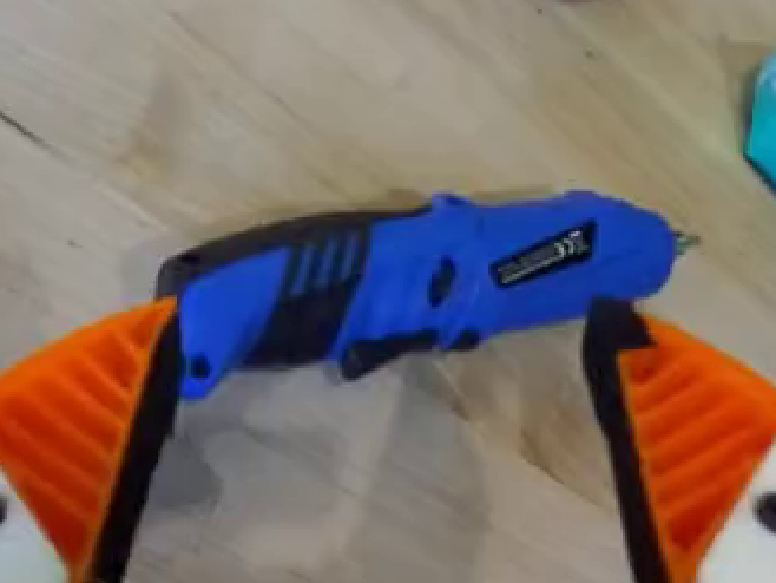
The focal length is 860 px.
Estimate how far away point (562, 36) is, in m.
0.38
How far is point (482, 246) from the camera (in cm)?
28.4
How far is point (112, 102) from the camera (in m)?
0.28
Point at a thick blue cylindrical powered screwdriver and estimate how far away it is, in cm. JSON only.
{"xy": [347, 289], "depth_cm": 26.3}
